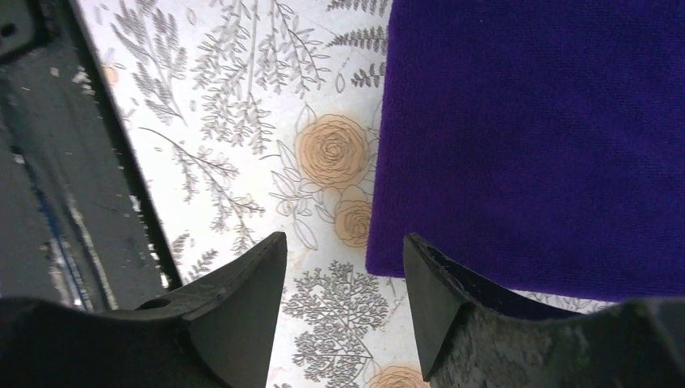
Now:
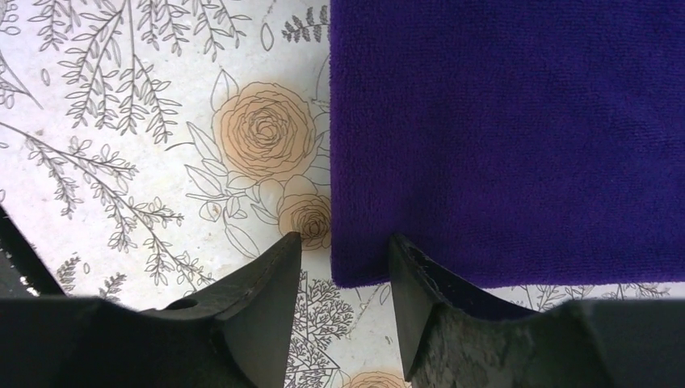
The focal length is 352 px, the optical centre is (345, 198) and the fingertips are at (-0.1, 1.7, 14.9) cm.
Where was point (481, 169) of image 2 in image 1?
[496, 184]
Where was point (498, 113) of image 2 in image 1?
[513, 140]
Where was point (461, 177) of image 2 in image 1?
[478, 189]
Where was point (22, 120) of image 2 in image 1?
[173, 133]
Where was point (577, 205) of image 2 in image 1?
[587, 225]
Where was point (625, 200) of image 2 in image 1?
[635, 225]
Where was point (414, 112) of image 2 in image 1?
[444, 134]
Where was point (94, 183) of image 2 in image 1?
[208, 179]
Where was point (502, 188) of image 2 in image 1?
[516, 203]
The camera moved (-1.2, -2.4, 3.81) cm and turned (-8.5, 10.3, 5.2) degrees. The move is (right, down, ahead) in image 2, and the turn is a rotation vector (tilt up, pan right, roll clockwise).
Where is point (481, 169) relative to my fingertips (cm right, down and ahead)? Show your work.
Same point in image 1: (496, 184)
Lens distortion: small
Without the rotation = (496, 184) rotated by (8.5, -10.3, -5.2) degrees = (424, 123)
Shift in x = 424 - 481 = -57 px
Pixels from centre = 424 - 345 = 79 px
Depth = (focal length * move right - pixels from centre * move ahead) / shift = (352 * (-1.2) - 79 * 3.81) / (-57) = (-422.4 - 300.99) / (-57) = -723.39 / (-57) = 12.7 cm
Right of the camera = (x - centre x) * depth / focal length = (481 - 345) * 12.7 / 352 = 4.9 cm
Down from the camera = (y - centre y) * depth / focal length = (169 - 198) * 12.7 / 352 = -1.0 cm
From the fingertips = (right, down, depth) - fingertips = (4.9, -1.0, 12.7) - (-0.1, 1.7, 14.9) = (5.0, -2.7, -2.2) cm
Between the fingers? no
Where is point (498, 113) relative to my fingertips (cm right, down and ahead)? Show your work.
Same point in image 1: (513, 140)
Lens distortion: small
Without the rotation = (513, 140) rotated by (8.5, -10.3, -5.2) degrees = (437, 78)
Shift in x = 437 - 498 = -61 px
Pixels from centre = 437 - 345 = 92 px
Depth = (focal length * move right - pixels from centre * move ahead) / shift = (352 * (-1.2) - 92 * 3.81) / (-61) = (-422.4 - 350.52) / (-61) = -772.92 / (-61) = 12.7 cm
Right of the camera = (x - centre x) * depth / focal length = (498 - 345) * 12.7 / 352 = 5.5 cm
Down from the camera = (y - centre y) * depth / focal length = (113 - 198) * 12.7 / 352 = -3.1 cm
From the fingertips = (right, down, depth) - fingertips = (5.5, -3.1, 12.7) - (-0.1, 1.7, 14.9) = (5.6, -4.8, -2.2) cm
Between the fingers? no
